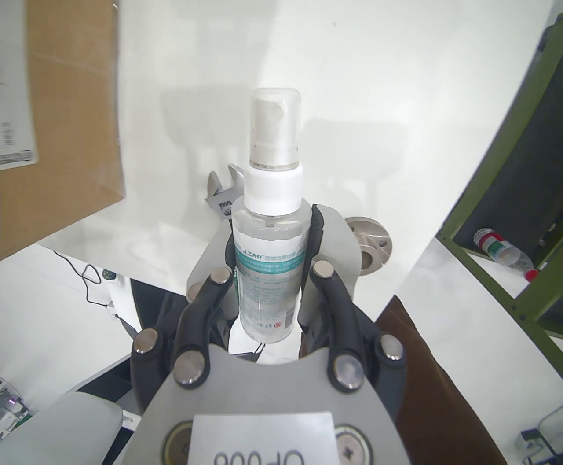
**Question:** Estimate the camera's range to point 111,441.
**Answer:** 0.335 m

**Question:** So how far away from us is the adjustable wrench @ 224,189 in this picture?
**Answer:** 0.183 m

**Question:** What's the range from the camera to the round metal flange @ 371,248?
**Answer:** 0.168 m

